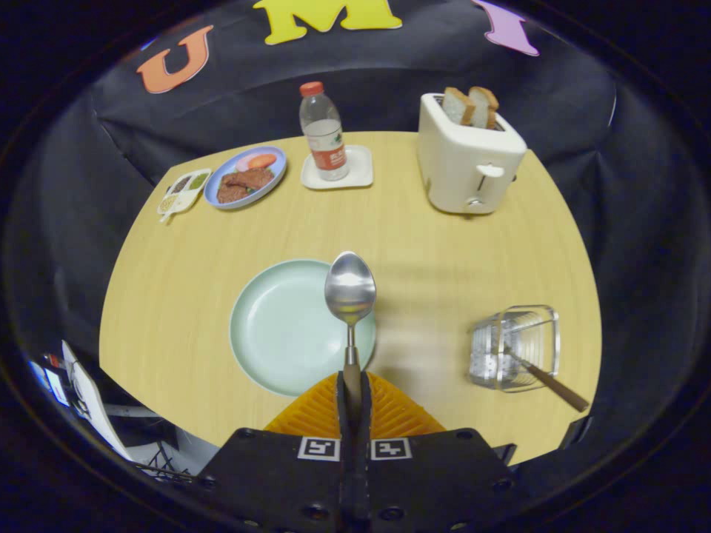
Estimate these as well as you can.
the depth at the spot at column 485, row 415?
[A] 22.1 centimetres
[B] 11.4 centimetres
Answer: A
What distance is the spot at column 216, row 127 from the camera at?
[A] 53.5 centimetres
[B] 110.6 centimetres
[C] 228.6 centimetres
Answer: A
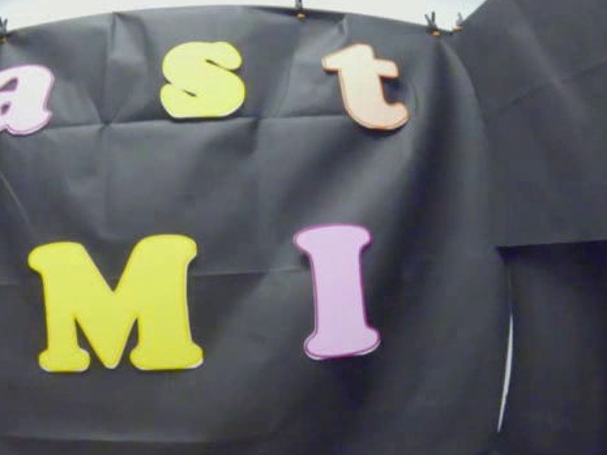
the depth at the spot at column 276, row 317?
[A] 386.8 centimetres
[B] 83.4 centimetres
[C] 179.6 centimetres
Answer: B
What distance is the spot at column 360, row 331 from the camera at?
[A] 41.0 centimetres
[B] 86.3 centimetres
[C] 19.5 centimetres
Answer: B
